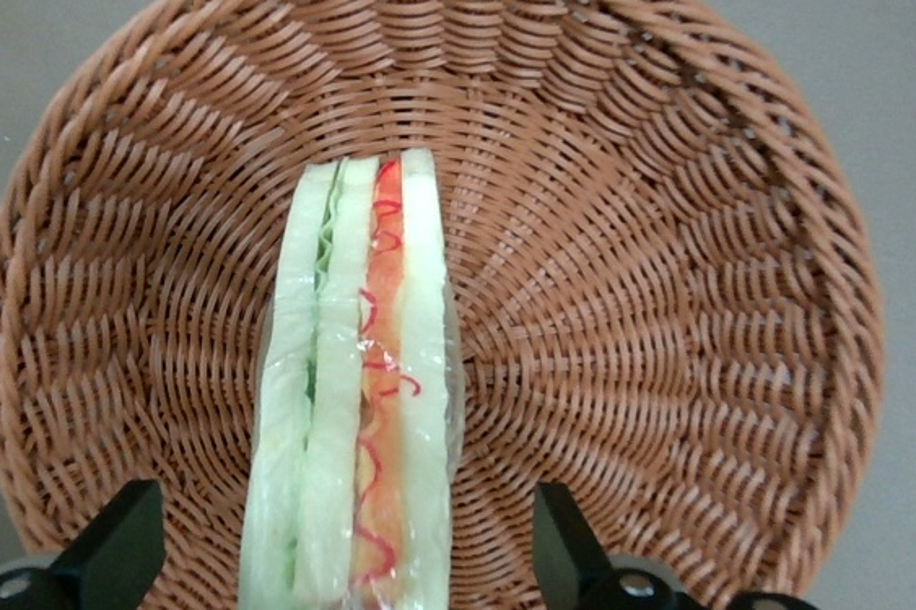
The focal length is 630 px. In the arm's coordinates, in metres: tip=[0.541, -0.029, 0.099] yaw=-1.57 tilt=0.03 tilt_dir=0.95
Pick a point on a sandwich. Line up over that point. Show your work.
Sandwich: at (355, 446)
Spot straight below the gripper: (352, 491)
Offset right in the image: about 0.001 m
Offset up in the image: about 0.016 m
Image right, in the arm's axes = (cos(yaw), sin(yaw)) = (cos(-1.57), sin(-1.57)) = (0.001, -1.000)
Image up, in the arm's axes = (-sin(yaw), cos(yaw)) = (1.000, 0.001)
Move = offset right * image right + offset up * image up = 0.001 * (0.001, -1.000) + 0.016 * (1.000, 0.001) = (0.016, -0.001) m
New position = tip + move = (0.541, -0.029) + (0.016, -0.001) = (0.557, -0.030) m
Distance to move = sqrt(0.016^2 + (-0.001)^2) = 0.016 m
Lined up already (within 0.02 m)? 0.016 < 0.02, so yes
